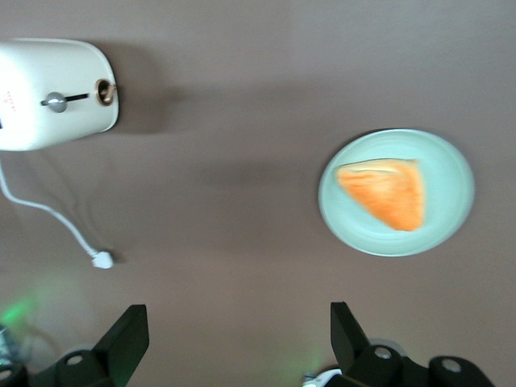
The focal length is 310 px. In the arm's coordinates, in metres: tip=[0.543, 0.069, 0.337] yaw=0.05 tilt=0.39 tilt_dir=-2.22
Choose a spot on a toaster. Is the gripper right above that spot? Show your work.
Toaster: pixel (47, 93)
Spot straight below the gripper: (314, 136)
Error right in the image ≈ -0.309 m
Error up in the image ≈ 0.075 m
Image right, in the arm's axes = (cos(yaw), sin(yaw)) = (cos(0.05), sin(0.05)) = (0.999, 0.050)
Image up, in the arm's axes = (-sin(yaw), cos(yaw)) = (-0.050, 0.999)
Move = error right * image right + error up * image up = -0.309 * (0.999, 0.050) + 0.075 * (-0.050, 0.999) = (-0.312, 0.059) m
New position = tip + move = (0.543, 0.069) + (-0.312, 0.059) = (0.231, 0.128) m
Length of the move = sqrt((-0.312)^2 + 0.059^2) = 0.318 m
Lined up (within 0.02 m)? 0.318 >= 0.02, so no
